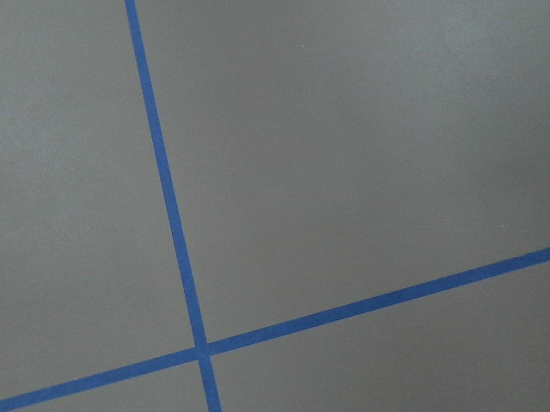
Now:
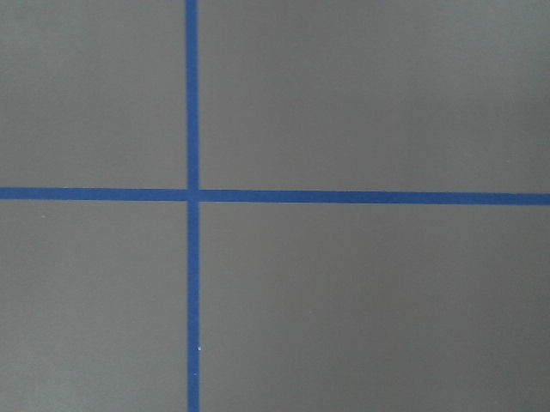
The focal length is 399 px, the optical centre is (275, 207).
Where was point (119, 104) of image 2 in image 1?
[114, 281]
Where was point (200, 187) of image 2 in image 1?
[208, 341]
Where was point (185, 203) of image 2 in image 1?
[196, 362]
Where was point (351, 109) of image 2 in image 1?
[331, 222]
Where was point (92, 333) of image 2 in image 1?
out of view
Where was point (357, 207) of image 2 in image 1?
[370, 316]
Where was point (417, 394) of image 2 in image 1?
out of view
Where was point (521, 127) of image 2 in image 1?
[500, 191]
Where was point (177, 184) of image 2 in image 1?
[184, 344]
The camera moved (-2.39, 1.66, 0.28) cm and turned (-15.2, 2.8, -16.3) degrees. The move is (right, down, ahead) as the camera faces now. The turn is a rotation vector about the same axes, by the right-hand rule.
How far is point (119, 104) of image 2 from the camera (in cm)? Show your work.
In image 1: (114, 281)
Lens distortion: small
Corrected for the turn = (114, 281) rotated by (15.2, -2.8, 16.3) degrees = (91, 124)
Parallax in x = 91 − 119 = -28 px
Pixels from centre = 91 − 275 = -184 px
Depth = (focal length × move right − pixels from centre × move ahead) / parallax = (399 × (-2.39) − (-184) × 0.28) / (-28) = (-953.61 − (-51.52)) / (-28) = -902.09 / (-28) = 32.2 cm
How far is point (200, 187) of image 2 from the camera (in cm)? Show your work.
In image 1: (208, 341)
Lens distortion: small
Corrected for the turn = (208, 341) rotated by (15.2, -2.8, 16.3) degrees = (172, 207)
Parallax in x = 172 − 200 = -28 px
Pixels from centre = 172 − 275 = -103 px
Depth = (focal length × move right − pixels from centre × move ahead) / parallax = (399 × (-2.39) − (-103) × 0.28) / (-28) = (-953.61 − (-28.84)) / (-28) = -924.77 / (-28) = 33.0 cm
